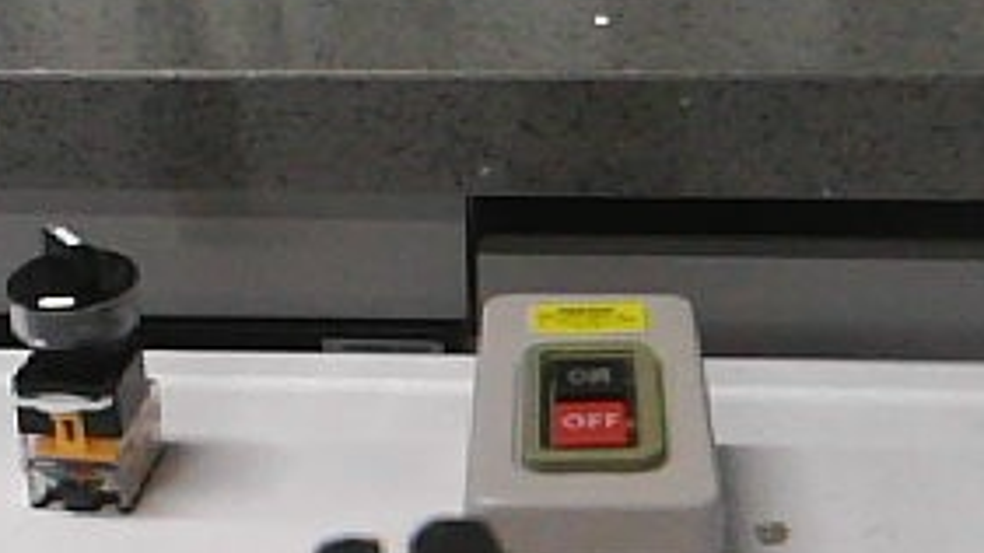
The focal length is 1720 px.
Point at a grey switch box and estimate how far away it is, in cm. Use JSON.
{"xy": [597, 495], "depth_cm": 37.9}
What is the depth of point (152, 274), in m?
0.547
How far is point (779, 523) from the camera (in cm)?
44.9
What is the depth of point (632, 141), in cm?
49.4
